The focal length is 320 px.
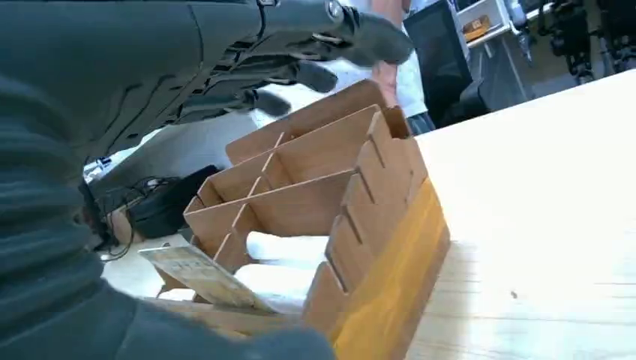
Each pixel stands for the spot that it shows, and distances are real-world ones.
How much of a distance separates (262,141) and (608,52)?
2121 mm

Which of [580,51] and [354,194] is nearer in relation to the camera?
[354,194]

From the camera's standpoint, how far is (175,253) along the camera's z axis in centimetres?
13.2

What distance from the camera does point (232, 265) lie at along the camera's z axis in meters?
0.218

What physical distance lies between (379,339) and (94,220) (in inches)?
48.33

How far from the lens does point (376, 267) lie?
6.65 inches

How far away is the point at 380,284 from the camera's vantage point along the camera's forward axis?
0.169 meters

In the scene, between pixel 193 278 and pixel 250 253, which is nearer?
pixel 193 278

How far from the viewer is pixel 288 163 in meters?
0.263

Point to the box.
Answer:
(376, 226)

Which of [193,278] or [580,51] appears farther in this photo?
[580,51]

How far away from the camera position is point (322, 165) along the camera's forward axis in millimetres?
247

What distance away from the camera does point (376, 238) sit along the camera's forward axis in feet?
0.569

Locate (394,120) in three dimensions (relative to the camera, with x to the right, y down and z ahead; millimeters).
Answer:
(47, -45, 220)

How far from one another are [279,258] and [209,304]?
0.161 feet

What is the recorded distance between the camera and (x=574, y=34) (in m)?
1.597

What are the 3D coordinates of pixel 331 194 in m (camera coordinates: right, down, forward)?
(0.003, 0.005, 0.192)

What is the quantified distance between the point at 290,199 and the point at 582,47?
205.0cm

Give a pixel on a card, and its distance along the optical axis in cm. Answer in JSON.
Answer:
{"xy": [202, 275], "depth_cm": 14.2}
